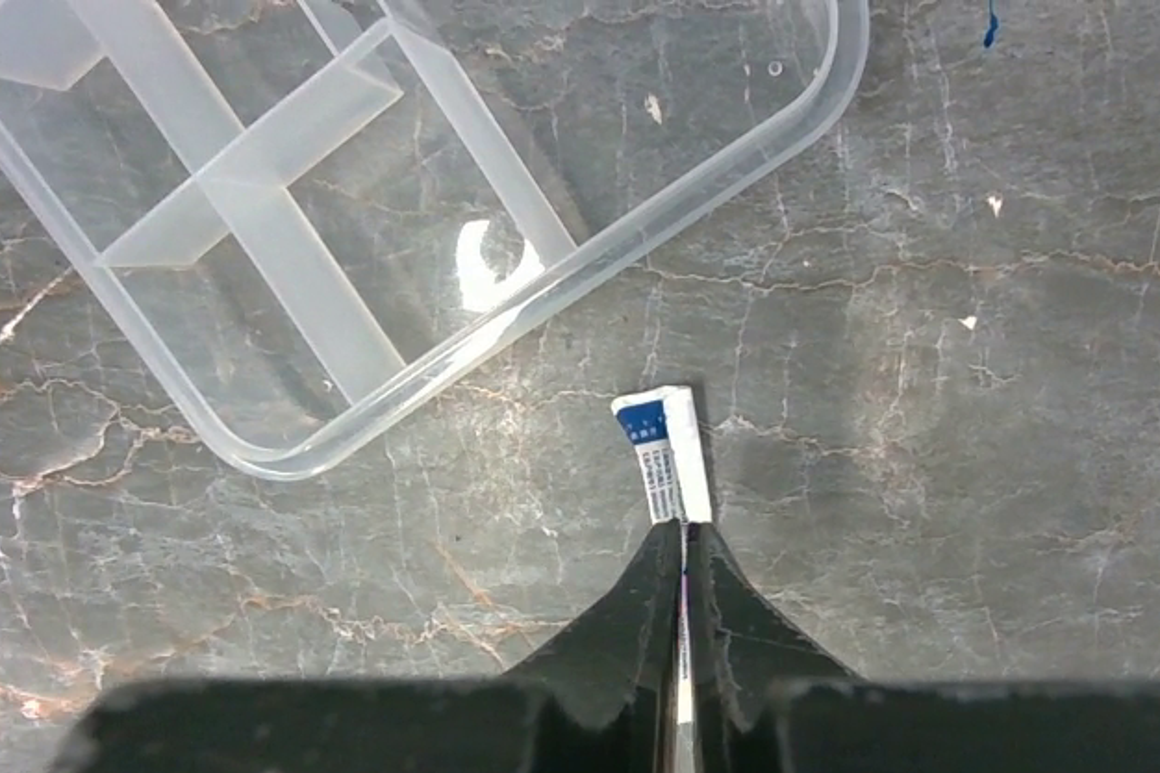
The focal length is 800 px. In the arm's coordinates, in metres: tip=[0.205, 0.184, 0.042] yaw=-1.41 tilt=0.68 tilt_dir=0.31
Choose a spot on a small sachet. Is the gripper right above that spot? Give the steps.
Small sachet: pixel (666, 455)
Where the gripper would land: (701, 489)
Offset right in the picture ~ -0.008 m
Offset up in the picture ~ 0.007 m
Picture right, in the arm's axes = (cos(yaw), sin(yaw)) = (cos(-1.41), sin(-1.41)) = (0.160, -0.987)
Picture up, in the arm's axes = (-sin(yaw), cos(yaw)) = (0.987, 0.160)
Move = offset right * picture right + offset up * picture up = -0.008 * (0.160, -0.987) + 0.007 * (0.987, 0.160) = (0.006, 0.009) m
Goal = tip + move = (0.205, 0.184) + (0.006, 0.009) = (0.211, 0.193) m
Distance to move = sqrt(0.006**2 + 0.009**2) = 0.011 m
Lined up (within 0.02 m)? 0.011 < 0.02, so yes
